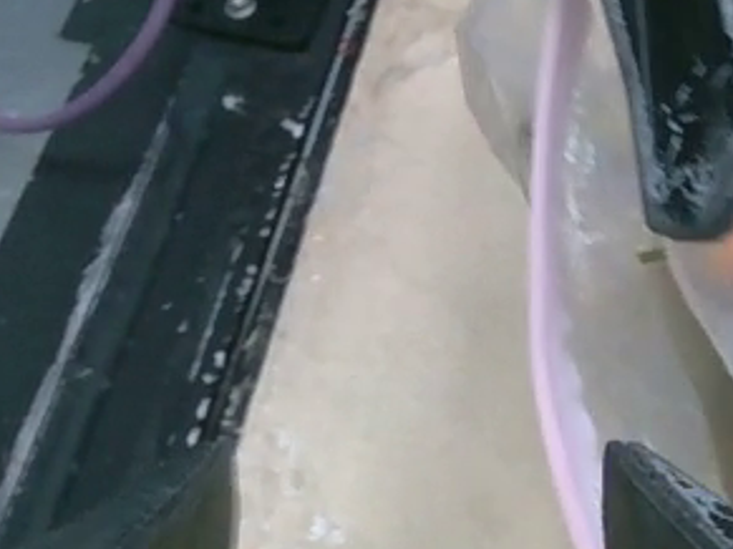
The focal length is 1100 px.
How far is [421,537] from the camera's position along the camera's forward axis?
413 mm

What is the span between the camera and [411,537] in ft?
1.357

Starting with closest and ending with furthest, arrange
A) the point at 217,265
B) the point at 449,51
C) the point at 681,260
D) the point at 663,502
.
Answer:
the point at 663,502 → the point at 681,260 → the point at 217,265 → the point at 449,51

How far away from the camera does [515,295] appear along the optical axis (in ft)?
1.475

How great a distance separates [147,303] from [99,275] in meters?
0.024

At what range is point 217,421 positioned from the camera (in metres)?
0.437

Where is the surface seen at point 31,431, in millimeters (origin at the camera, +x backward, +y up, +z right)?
(-437, -60, -129)

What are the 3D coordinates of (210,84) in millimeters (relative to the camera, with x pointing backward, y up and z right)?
(-501, 88, -71)

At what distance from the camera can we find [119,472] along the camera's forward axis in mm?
431

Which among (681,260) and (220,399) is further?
(220,399)

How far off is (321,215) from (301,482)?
0.376 ft

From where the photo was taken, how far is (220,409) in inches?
17.30

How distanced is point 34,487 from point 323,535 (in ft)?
0.368

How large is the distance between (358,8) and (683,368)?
330 millimetres

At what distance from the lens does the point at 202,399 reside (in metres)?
0.442

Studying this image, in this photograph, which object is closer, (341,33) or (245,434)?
(245,434)

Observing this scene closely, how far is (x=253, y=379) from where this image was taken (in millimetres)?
445
